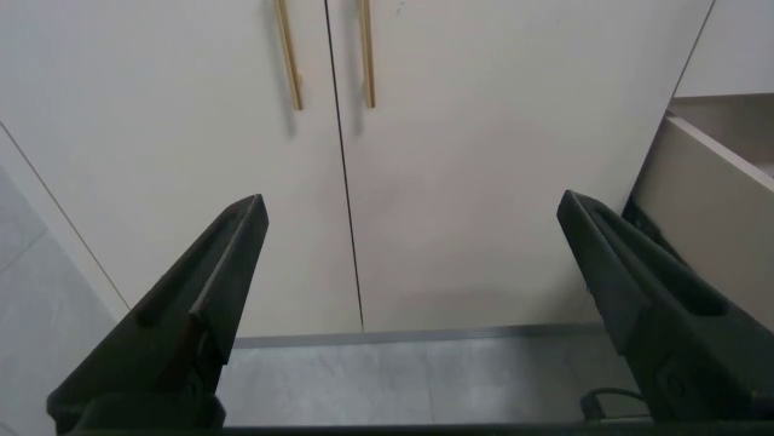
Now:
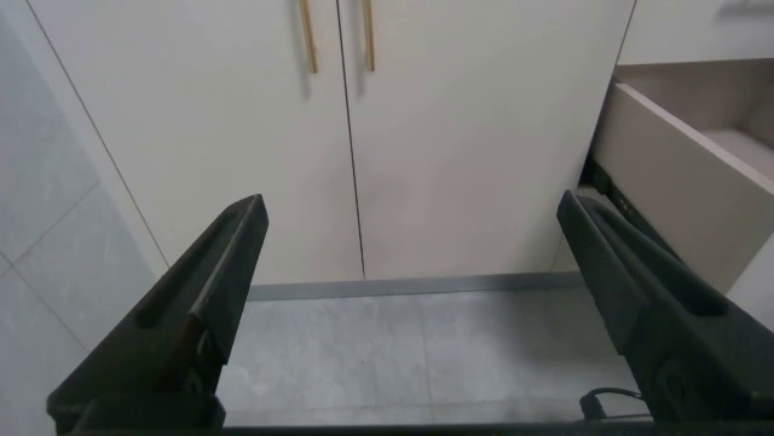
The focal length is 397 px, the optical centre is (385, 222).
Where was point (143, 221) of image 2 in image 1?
[102, 272]
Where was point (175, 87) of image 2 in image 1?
[129, 125]
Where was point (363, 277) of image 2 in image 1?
[361, 328]
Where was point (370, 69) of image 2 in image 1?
[370, 105]
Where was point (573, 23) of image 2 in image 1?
[625, 48]
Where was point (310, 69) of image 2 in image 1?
[294, 105]
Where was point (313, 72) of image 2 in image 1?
[299, 108]
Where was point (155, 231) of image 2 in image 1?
[118, 283]
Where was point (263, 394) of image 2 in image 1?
out of view
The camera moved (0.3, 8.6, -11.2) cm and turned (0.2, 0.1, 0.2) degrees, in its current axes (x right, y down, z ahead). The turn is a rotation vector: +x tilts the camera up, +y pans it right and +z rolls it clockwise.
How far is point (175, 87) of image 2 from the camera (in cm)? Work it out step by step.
Match in image 1: (129, 125)
Lens distortion: small
With the camera's turn undone = (129, 125) rotated by (-0.2, -0.1, -0.2) degrees = (128, 127)
Disparity in x = 128 - 175 = -47 px
Pixels from centre = 128 - 385 = -257 px
Depth = (focal length * move right - pixels from centre * move ahead) / disparity = (397 * 0.3 - (-257) * (-11.2)) / (-47) = (119.1 - 2878.4) / (-47) = -2759.3 / (-47) = 58.7 cm
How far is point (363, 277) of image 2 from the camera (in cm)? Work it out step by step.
Match in image 1: (361, 328)
Lens distortion: small
With the camera's turn undone = (361, 328) rotated by (-0.2, -0.1, -0.2) degrees = (361, 330)
Disparity in y = 330 - 277 = 53 px
Pixels from centre = 330 - 222 = 108 px
Depth = (focal length * move down - pixels from centre * move ahead) / disparity = (397 * 8.6 - 108 * (-11.2)) / 53 = (3414.2 - (-1209.6)) / 53 = 4623.8 / 53 = 87.2 cm
